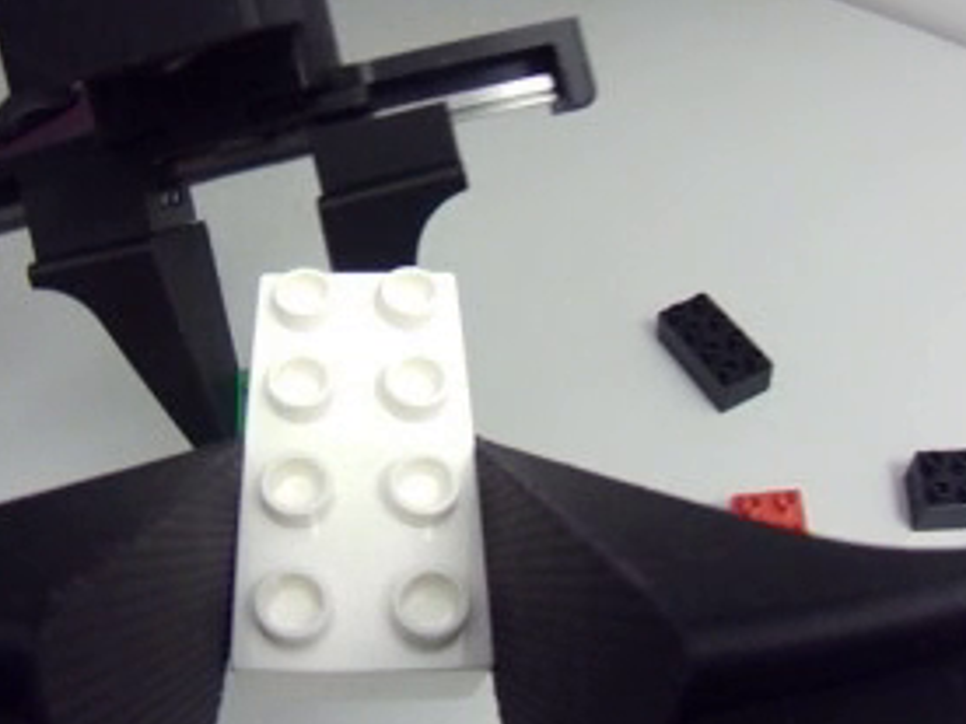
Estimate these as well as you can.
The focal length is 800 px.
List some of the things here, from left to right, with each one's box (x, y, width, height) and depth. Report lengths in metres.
- black toy brick: [658, 294, 116, 115], 0.359 m
- red toy brick: [728, 490, 77, 45], 0.285 m

